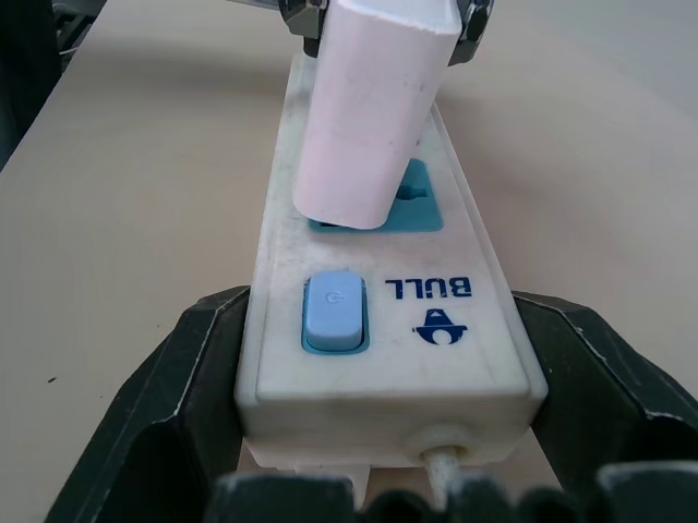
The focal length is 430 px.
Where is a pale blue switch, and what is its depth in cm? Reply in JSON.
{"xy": [331, 312], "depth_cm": 8.0}
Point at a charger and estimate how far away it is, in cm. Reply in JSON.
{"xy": [371, 104], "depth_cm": 7.4}
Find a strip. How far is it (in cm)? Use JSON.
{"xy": [382, 327], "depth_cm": 8.3}
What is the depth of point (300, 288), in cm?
8.9
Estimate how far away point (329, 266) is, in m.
0.09
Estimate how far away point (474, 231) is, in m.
0.10
